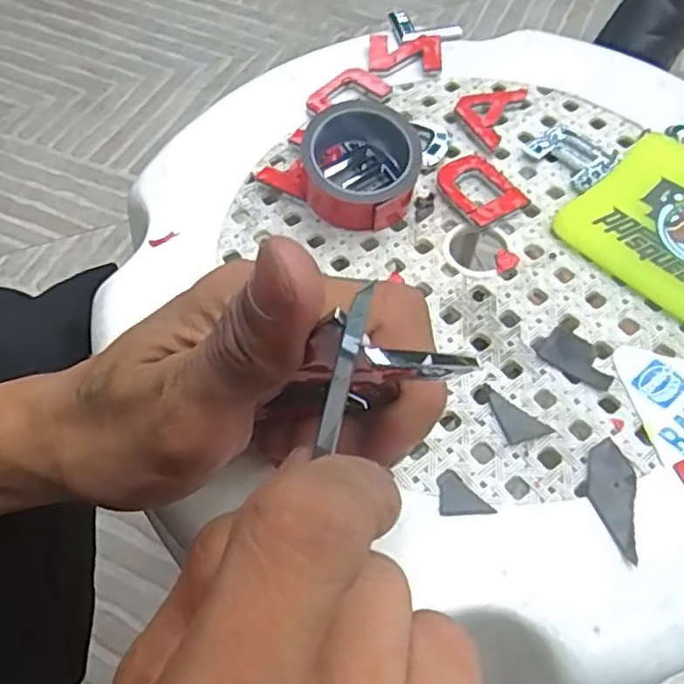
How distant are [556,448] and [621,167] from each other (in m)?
0.134

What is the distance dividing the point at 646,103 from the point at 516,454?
0.193 meters

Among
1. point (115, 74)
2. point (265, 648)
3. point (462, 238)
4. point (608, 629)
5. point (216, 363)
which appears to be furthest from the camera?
point (115, 74)

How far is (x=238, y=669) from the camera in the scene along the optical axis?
0.299ft

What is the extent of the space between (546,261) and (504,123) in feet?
0.263

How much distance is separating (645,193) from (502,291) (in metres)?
0.077

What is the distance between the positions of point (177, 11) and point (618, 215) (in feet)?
3.410

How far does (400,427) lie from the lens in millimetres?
158

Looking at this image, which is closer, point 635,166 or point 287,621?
point 287,621

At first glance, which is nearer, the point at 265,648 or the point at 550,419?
the point at 265,648

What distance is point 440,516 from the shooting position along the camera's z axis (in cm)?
22.0

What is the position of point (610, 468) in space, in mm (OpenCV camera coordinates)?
(91, 43, 226)

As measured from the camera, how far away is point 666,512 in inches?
8.59

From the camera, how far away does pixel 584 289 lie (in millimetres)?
267

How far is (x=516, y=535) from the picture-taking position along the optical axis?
0.217 meters

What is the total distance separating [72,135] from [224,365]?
3.102ft

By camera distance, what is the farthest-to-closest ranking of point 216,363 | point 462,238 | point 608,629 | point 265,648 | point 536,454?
point 462,238 > point 536,454 > point 608,629 > point 216,363 > point 265,648

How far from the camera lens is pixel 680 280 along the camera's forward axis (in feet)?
0.855

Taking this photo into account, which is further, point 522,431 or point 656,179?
point 656,179

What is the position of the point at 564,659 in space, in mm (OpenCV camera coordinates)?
(67, 96, 202)

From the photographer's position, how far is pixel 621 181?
0.930 feet

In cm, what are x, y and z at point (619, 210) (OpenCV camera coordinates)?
(11.5, -5.4, 27.7)

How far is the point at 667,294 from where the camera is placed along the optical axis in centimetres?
26.0
